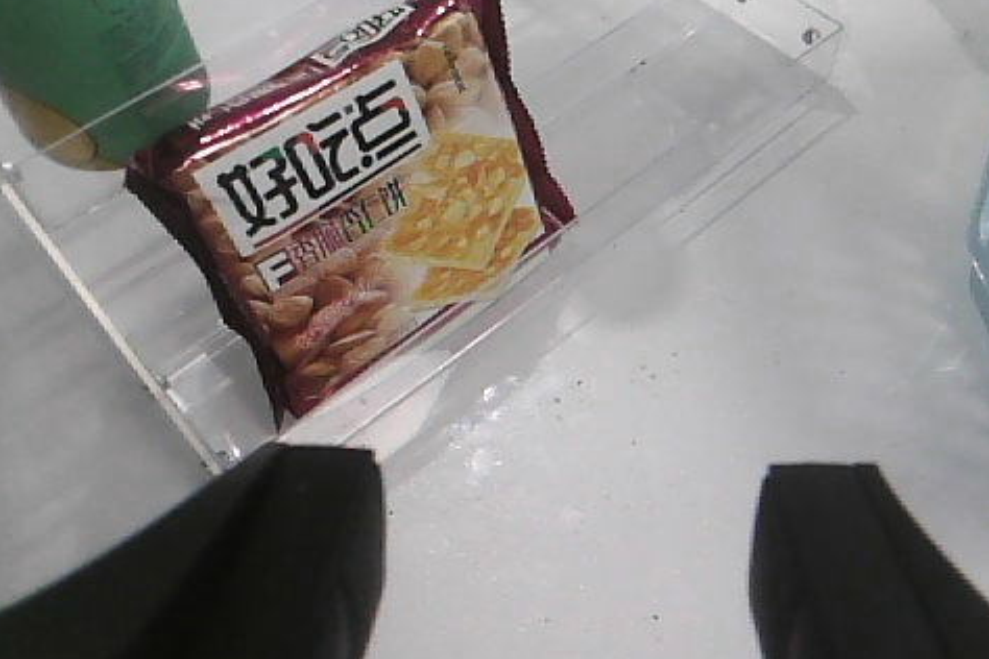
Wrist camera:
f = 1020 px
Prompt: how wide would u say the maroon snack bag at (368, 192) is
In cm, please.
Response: around 13.5 centimeters

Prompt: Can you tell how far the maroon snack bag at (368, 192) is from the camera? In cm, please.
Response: around 36.3 centimeters

